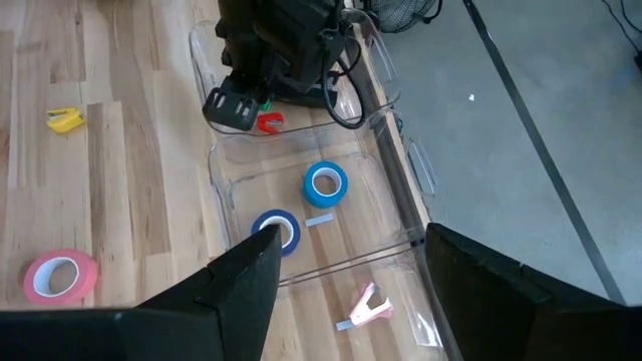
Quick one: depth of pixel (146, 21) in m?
Approximately 0.52 m.
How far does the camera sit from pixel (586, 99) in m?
Approximately 1.96 m.
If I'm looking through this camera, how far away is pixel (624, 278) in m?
Approximately 1.55 m.
